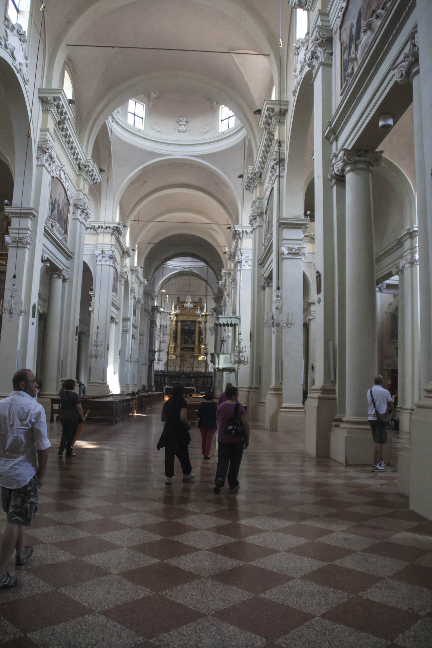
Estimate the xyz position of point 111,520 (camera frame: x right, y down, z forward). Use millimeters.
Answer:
(-861, 1618, 3943)

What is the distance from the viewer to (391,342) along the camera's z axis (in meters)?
17.5

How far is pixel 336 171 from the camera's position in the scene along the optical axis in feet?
25.9

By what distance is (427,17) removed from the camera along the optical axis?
4.56 m

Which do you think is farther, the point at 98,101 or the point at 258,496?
the point at 98,101

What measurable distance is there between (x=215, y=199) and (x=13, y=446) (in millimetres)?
26074

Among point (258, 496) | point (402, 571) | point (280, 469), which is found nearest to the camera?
point (402, 571)

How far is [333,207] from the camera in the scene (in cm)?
818

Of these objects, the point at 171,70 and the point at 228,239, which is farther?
the point at 228,239

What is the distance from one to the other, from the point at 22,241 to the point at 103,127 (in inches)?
454

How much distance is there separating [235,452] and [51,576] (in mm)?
2754

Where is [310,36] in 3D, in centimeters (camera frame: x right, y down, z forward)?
(180, -548, 910)

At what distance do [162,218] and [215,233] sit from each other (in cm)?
388

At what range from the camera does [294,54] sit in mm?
11117

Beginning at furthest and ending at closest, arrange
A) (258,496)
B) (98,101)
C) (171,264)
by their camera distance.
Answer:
1. (171,264)
2. (98,101)
3. (258,496)

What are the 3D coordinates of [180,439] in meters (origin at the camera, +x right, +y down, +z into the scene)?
(-0.41, 1.35, 5.62)

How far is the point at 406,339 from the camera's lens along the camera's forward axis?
44.4 feet

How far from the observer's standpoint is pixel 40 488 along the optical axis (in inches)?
197

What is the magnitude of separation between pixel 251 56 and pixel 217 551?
1692 cm

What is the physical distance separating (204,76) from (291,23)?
234 inches

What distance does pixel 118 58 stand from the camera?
16500 millimetres

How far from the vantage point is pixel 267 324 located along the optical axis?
12.5 meters
